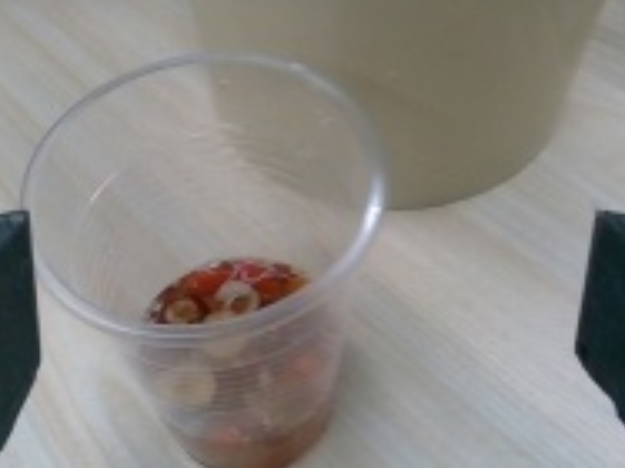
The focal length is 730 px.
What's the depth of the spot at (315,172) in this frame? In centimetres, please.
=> roughly 17.3 cm
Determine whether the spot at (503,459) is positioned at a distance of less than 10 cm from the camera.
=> nope
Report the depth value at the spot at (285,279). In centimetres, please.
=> roughly 19.9 cm
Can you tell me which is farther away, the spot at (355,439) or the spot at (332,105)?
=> the spot at (355,439)
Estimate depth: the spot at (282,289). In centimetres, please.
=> roughly 19.8 cm
